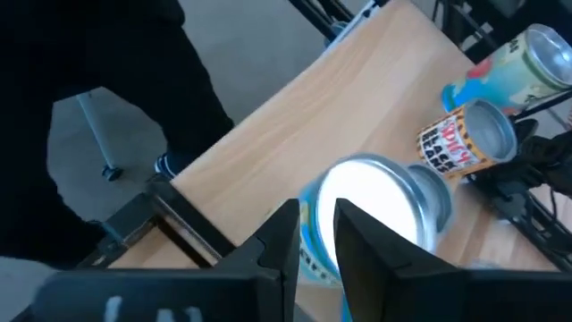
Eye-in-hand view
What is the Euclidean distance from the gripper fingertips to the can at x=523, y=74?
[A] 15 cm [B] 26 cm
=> B
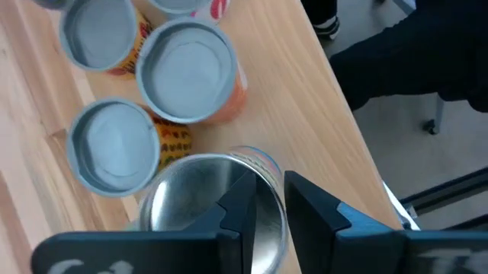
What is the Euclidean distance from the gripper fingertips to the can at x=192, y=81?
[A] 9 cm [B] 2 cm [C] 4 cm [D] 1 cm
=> A
